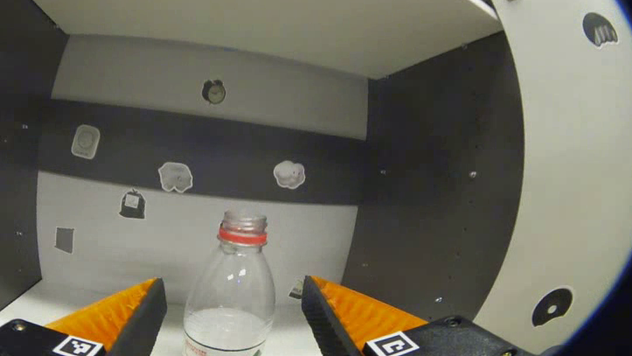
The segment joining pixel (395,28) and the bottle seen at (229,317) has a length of 34.0 cm.
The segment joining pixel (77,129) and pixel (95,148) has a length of 4.1 cm.
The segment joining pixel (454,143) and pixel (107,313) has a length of 34.5 cm.
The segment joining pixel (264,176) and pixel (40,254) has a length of 37.7 cm.
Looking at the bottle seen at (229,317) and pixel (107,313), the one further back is the bottle seen at (229,317).
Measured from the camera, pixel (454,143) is 29.6 cm away.
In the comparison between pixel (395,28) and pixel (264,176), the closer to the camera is pixel (395,28).
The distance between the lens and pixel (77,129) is 26.2 cm.
